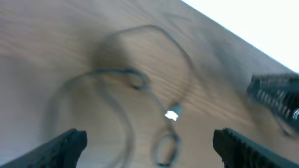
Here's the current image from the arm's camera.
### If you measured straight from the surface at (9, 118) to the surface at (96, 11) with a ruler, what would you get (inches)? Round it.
10 in

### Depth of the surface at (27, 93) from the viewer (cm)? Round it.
22 cm

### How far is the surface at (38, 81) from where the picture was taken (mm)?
235 mm

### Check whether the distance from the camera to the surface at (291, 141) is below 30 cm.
no

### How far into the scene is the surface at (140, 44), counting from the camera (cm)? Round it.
35 cm

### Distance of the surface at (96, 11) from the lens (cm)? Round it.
32 cm

